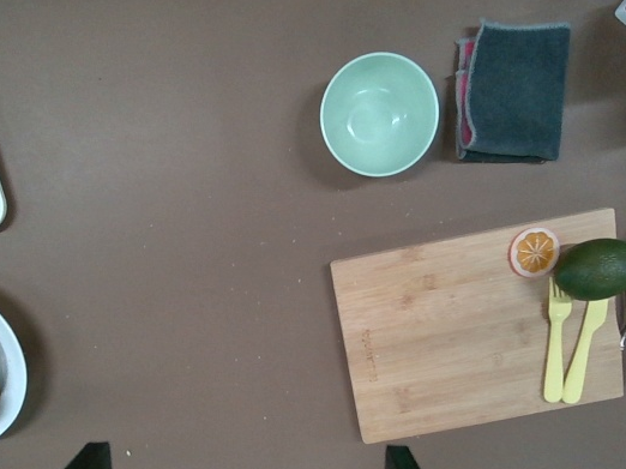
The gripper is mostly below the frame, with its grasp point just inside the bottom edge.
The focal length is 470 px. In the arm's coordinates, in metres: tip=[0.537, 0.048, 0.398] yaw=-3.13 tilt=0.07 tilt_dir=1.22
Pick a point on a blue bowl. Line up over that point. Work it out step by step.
Blue bowl: pixel (380, 100)
Going straight down, the gripper lands at: (279, 275)
Gap right in the image ~ 0.111 m
Gap up in the image ~ 0.194 m
Image right, in the arm's axes = (cos(yaw), sin(yaw)) = (cos(-3.13), sin(-3.13)) = (-1.000, -0.012)
Image up, in the arm's axes = (-sin(yaw), cos(yaw)) = (0.012, -1.000)
Move = gap right * image right + gap up * image up = 0.111 * (-1.000, -0.012) + 0.194 * (0.012, -1.000) = (-0.109, -0.195) m
New position = tip + move = (0.537, 0.048) + (-0.109, -0.195) = (0.428, -0.147) m
Distance to move = sqrt((-0.109)**2 + (-0.195)**2) = 0.223 m
Already lined up (within 0.02 m)? 0.223 >= 0.02, so no
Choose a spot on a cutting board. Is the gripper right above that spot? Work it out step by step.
Cutting board: pixel (444, 328)
Going straight down, the gripper lands at: (279, 275)
Gap right in the image ~ 0.196 m
Gap up in the image ~ -0.063 m
Image right, in the arm's axes = (cos(yaw), sin(yaw)) = (cos(-3.13), sin(-3.13)) = (-1.000, -0.012)
Image up, in the arm's axes = (-sin(yaw), cos(yaw)) = (0.012, -1.000)
Move = gap right * image right + gap up * image up = 0.196 * (-1.000, -0.012) + (-0.063) * (0.012, -1.000) = (-0.197, 0.061) m
New position = tip + move = (0.537, 0.048) + (-0.197, 0.061) = (0.340, 0.109) m
Distance to move = sqrt((-0.197)**2 + 0.061**2) = 0.206 m
Lined up (within 0.02 m)? 0.206 >= 0.02, so no
